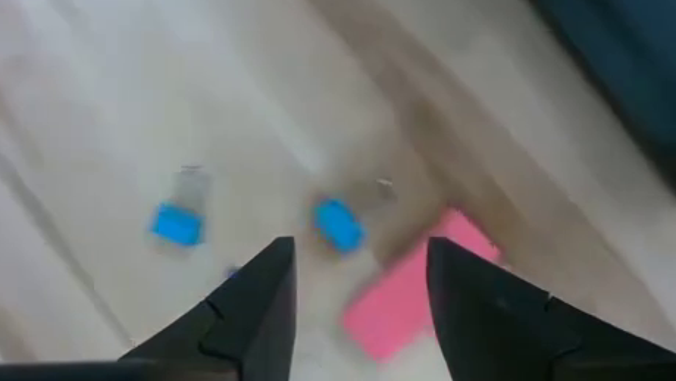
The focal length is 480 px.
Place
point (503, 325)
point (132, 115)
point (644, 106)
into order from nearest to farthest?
point (503, 325)
point (644, 106)
point (132, 115)

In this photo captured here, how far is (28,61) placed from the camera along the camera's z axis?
0.527 ft

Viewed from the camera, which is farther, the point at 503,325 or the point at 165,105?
the point at 165,105

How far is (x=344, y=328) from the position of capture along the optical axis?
0.155 meters

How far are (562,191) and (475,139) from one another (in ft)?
0.099

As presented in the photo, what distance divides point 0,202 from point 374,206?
132 mm

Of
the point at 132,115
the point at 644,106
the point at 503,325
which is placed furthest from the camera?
the point at 132,115

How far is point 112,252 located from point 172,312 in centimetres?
2.9

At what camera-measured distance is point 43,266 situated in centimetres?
16.6

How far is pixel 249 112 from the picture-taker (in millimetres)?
153

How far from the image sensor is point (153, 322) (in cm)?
16.3

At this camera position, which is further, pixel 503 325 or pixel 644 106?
pixel 644 106

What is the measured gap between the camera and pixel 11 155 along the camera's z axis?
6.47 inches

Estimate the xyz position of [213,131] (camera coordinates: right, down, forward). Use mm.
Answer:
(-41, -19, 155)

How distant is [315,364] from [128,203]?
0.082 meters

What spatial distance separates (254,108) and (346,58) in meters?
0.033

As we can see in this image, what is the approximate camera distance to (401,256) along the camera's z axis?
15.1cm

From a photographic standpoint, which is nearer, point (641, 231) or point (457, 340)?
point (457, 340)

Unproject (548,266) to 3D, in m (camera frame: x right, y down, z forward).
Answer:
(0.064, 0.023, 0.146)

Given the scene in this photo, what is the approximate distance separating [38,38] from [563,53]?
0.171 m

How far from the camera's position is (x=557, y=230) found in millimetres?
145

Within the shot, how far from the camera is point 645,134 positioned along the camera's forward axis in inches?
5.35

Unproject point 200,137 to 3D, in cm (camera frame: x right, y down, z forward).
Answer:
(-4.5, -1.7, 15.5)
